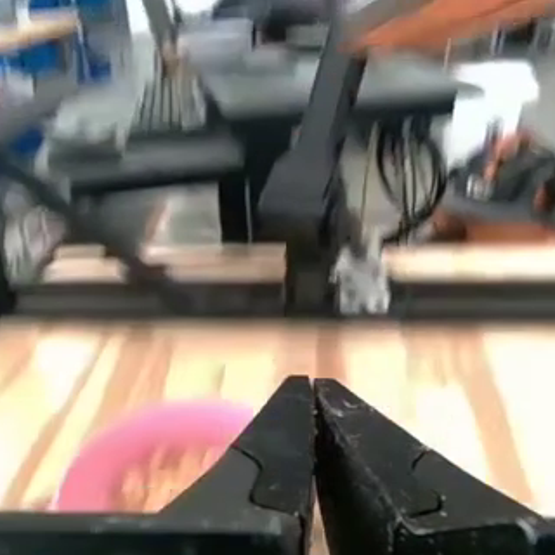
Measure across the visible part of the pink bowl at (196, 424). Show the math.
Actual size ≈ 13.4 cm
Edges: (53, 500), (227, 402)
Size in the image = √((227 − 53)² + (500 − 402)²) = 200 px
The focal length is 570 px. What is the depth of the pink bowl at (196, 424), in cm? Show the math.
Depth = focal length × actual size ÷ size in the image = 570 × 13.4 ÷ 200 = 38.2 cm
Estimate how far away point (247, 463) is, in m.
0.07
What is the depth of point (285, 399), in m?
0.09
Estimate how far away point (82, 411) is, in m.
0.53
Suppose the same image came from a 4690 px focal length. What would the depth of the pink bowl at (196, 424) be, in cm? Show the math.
Depth = focal length × actual size ÷ size in the image = 4690 × 13.4 ÷ 200 = 314.2 cm
